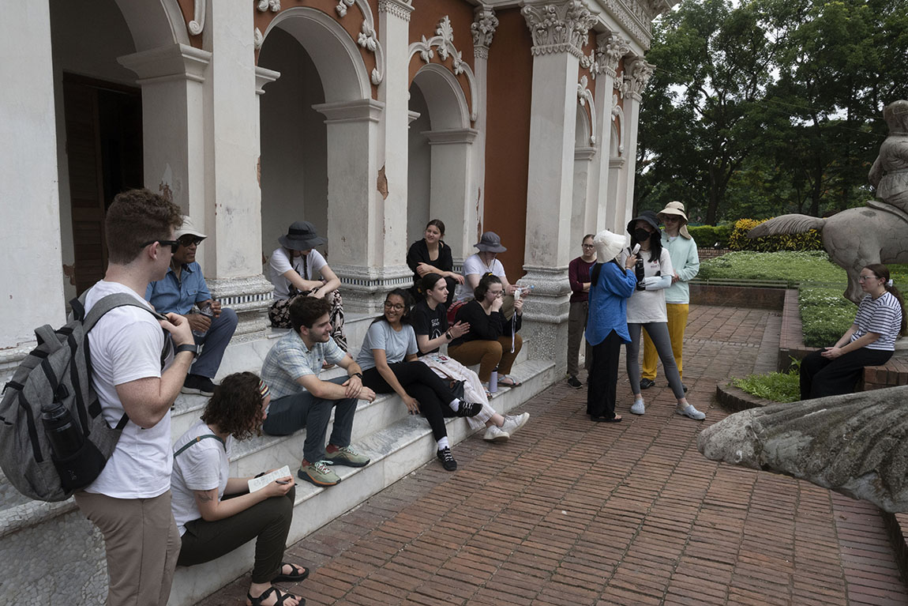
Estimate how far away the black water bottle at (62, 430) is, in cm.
194.1
